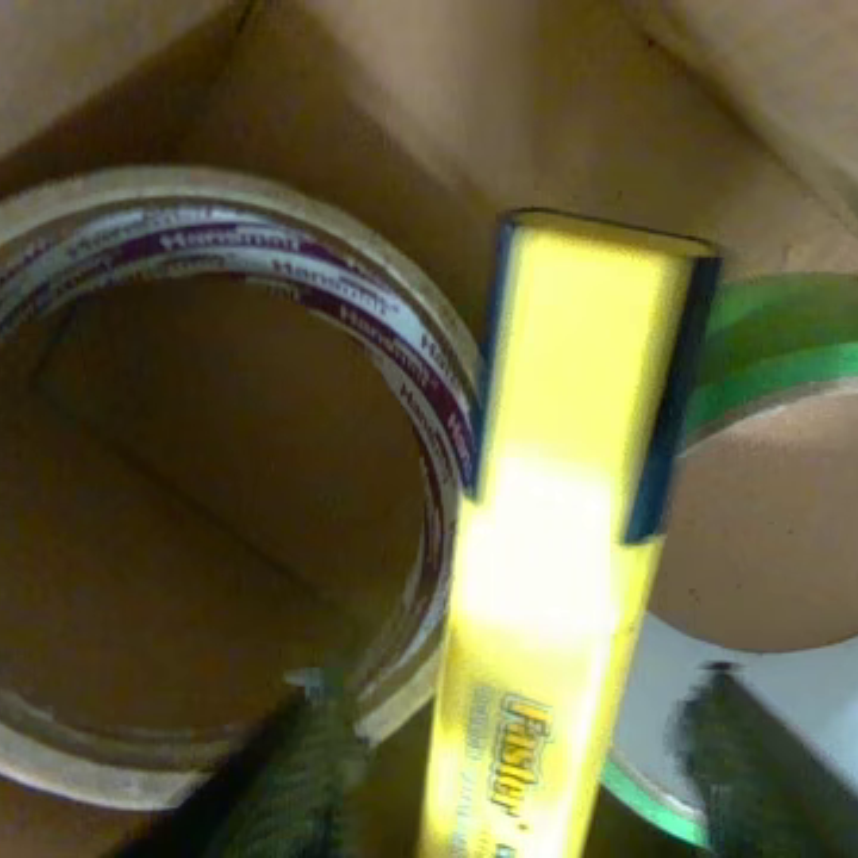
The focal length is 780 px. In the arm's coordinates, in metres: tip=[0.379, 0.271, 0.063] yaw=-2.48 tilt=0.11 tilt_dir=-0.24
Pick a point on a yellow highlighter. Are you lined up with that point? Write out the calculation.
Yellow highlighter: at (606, 287)
Where the gripper would land: (525, 710)
Error right in the image ≈ 0.008 m
Error up in the image ≈ 0.054 m
Image right, in the arm's axes = (cos(yaw), sin(yaw)) = (cos(-2.48), sin(-2.48)) = (-0.789, -0.614)
Image up, in the arm's axes = (-sin(yaw), cos(yaw)) = (0.614, -0.789)
Move = error right · image right + error up · image up = 0.008 · (-0.789, -0.614) + 0.054 · (0.614, -0.789) = (0.027, -0.048) m
New position = tip + move = (0.379, 0.271) + (0.027, -0.048) = (0.406, 0.223) m
Length of the move = √(0.027² + (-0.048)²) = 0.055 m
Lined up (within 0.02 m)? 0.055 ≥ 0.02, so no
